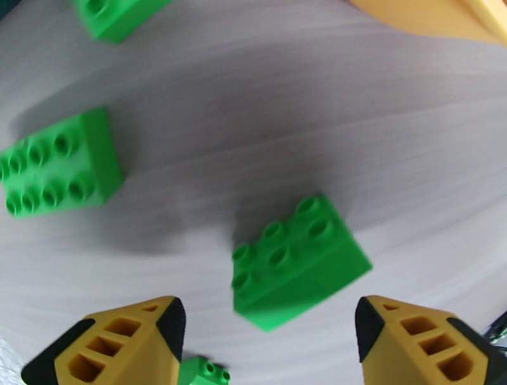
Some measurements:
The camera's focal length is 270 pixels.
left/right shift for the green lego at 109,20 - 4.7 centimeters left
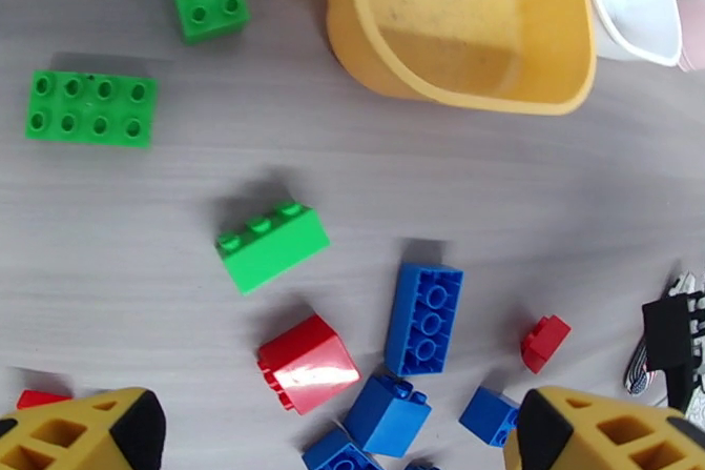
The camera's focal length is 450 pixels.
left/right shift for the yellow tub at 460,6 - 8.4 centimeters right
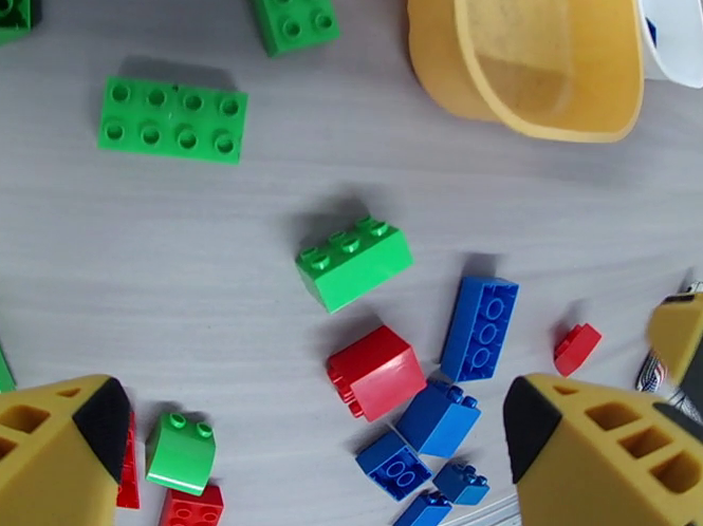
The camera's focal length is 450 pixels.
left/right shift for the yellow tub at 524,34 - 14.5 centimeters right
